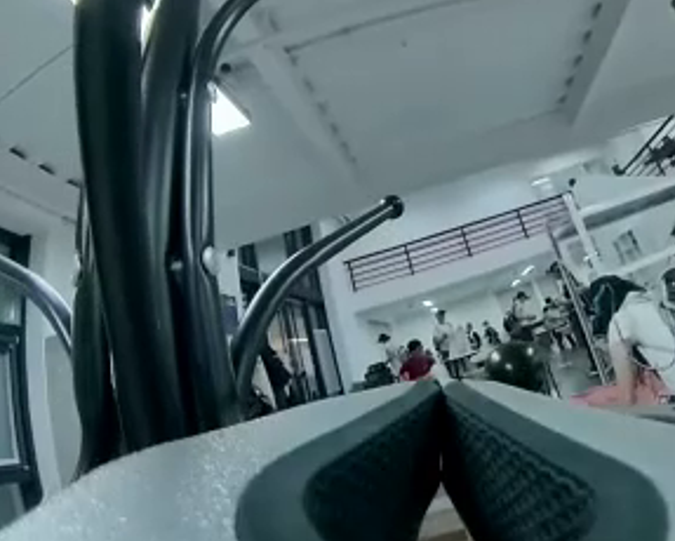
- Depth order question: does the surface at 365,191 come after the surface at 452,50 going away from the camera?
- yes
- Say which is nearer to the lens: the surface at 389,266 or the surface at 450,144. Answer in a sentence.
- Of the surface at 389,266 and the surface at 450,144, the shallower in depth is the surface at 450,144.
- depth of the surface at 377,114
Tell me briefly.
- The surface at 377,114 sits 225 cm from the camera.
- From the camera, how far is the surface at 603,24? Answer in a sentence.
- The z-distance from the camera to the surface at 603,24 is 141 cm.
